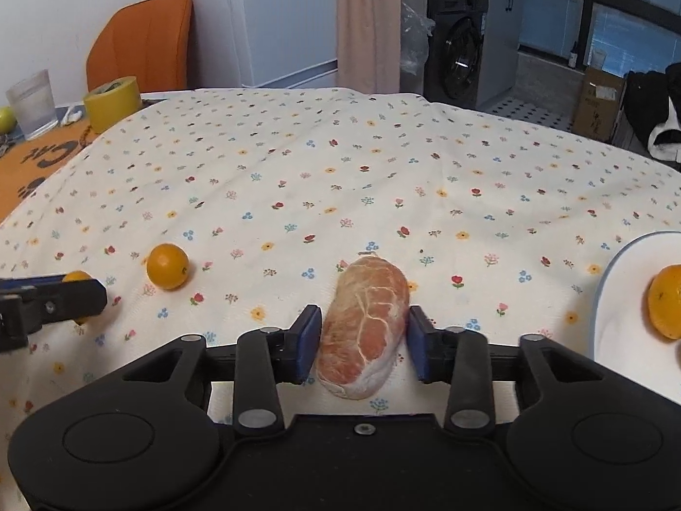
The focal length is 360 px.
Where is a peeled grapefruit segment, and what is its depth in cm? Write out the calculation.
Location: (364, 325)
Endpoints: (325, 316), (401, 339)
Size in pixels = sqrt((401 - 325)^2 + (339 - 316)^2) = 79 px
Physical size ≈ 3.1 cm
Distance = focal length * physical size / size in pixels = 360 * 3.1 / 79 = 14.1 cm
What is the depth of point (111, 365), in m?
0.143
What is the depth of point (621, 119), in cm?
86.0
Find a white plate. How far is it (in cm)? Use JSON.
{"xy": [617, 291], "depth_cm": 14.1}
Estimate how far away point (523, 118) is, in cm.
213.4
